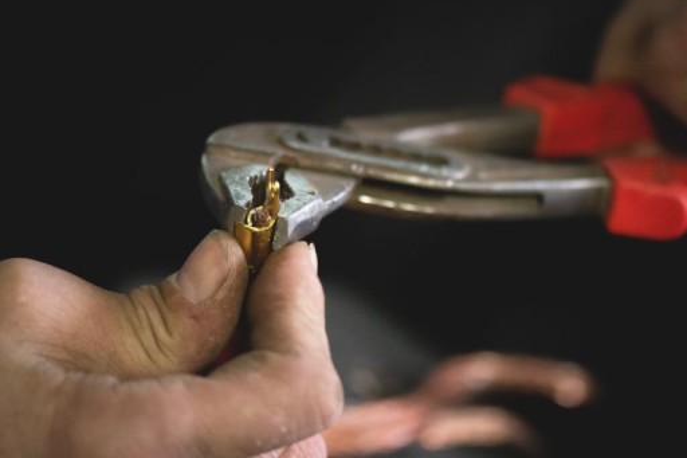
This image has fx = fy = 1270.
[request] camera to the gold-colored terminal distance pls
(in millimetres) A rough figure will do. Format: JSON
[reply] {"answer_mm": 286}
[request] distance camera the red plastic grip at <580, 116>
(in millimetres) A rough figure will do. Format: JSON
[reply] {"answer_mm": 392}
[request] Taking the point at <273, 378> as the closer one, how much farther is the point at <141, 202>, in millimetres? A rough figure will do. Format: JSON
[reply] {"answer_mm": 205}
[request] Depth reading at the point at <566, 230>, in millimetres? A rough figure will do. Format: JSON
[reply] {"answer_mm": 485}
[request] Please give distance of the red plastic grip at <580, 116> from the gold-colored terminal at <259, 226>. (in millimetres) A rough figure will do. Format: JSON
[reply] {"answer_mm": 140}
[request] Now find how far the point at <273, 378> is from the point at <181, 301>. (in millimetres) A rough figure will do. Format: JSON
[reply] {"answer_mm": 33}
